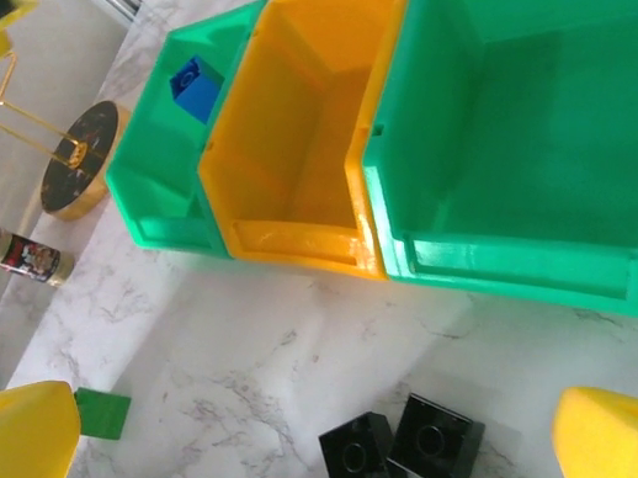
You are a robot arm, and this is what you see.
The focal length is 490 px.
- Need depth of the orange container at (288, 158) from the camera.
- About 0.348 m.
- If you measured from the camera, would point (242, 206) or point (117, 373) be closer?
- Point (242, 206).
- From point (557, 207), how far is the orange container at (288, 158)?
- About 0.181 m.
